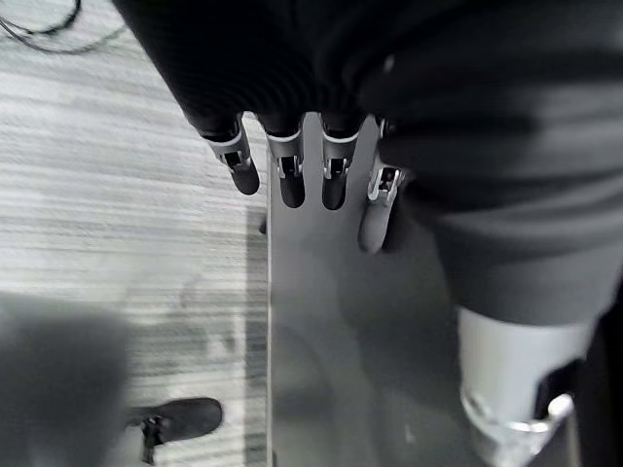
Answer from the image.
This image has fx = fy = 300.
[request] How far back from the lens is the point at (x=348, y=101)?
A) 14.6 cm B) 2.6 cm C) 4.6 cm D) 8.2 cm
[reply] D
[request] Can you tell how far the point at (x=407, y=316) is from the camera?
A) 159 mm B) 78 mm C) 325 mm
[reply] A
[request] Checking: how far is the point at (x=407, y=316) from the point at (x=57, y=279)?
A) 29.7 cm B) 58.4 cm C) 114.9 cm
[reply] B
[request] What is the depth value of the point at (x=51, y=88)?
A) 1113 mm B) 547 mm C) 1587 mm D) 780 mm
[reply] B
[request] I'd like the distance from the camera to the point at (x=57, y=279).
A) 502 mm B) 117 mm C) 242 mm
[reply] A
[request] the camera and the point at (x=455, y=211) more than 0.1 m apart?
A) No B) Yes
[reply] A
